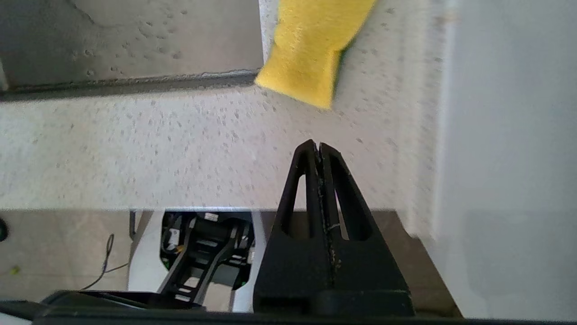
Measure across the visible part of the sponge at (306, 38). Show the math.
Physical size ≈ 5.3 cm
Edge pixels: (275, 27), (343, 52)
Size in pixels = √((343 − 275)² + (52 − 27)²) = 72 px
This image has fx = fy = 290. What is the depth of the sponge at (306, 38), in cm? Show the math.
Distance from the camera = focal length × physical size ÷ size in pixels = 290 × 5.3 ÷ 72 = 21.3 cm
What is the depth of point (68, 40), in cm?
44.7
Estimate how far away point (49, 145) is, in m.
0.270
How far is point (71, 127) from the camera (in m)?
0.262
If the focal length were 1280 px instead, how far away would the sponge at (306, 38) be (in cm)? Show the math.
Distance from the camera = focal length × physical size ÷ size in pixels = 1280 × 5.3 ÷ 72 = 94.2 cm
